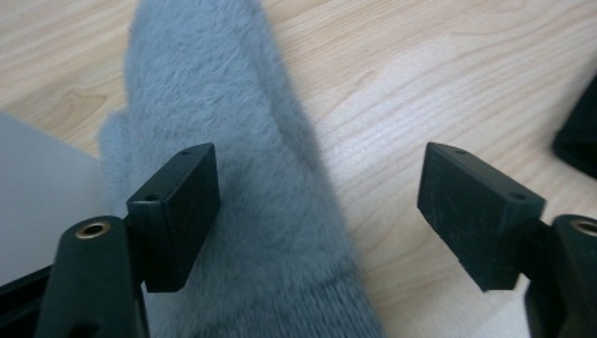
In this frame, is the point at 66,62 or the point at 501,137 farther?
the point at 66,62

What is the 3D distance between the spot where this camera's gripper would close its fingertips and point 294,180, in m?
0.013

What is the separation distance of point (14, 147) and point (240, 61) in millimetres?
95

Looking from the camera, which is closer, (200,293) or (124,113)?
(200,293)

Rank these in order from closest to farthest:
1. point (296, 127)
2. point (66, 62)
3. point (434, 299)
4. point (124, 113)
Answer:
point (434, 299) → point (296, 127) → point (124, 113) → point (66, 62)

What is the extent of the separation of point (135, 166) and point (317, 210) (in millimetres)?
83

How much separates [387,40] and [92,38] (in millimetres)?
179

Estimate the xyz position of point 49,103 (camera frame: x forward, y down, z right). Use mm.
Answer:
(176, -38, -144)

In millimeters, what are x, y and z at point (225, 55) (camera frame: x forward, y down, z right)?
(152, -57, -36)

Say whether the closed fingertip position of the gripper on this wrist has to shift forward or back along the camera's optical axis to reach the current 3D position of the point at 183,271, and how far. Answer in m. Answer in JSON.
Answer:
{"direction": "back", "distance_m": 0.033}

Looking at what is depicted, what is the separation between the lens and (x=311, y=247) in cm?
10.5

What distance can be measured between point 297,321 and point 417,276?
0.170ft

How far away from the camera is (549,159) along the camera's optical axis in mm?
125

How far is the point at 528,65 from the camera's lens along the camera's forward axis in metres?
0.140

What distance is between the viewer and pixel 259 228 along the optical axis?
10.9 centimetres

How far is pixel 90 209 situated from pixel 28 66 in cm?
13.6

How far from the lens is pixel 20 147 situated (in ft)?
0.362

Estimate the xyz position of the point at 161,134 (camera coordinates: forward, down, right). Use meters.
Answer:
(0.137, -0.016, -0.062)

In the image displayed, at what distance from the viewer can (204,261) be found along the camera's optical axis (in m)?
0.108

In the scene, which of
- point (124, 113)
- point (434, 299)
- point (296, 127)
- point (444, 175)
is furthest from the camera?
point (124, 113)

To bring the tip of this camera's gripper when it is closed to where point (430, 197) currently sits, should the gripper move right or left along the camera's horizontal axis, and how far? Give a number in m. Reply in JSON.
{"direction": "right", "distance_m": 0.033}

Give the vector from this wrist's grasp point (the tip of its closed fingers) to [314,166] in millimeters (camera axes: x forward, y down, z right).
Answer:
(18, -3, -3)

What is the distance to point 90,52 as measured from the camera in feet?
0.606

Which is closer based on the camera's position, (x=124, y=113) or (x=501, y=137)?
(x=501, y=137)

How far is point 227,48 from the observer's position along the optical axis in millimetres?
153

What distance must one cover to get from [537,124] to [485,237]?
8.7 cm

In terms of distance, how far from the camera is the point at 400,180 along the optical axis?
0.131 m
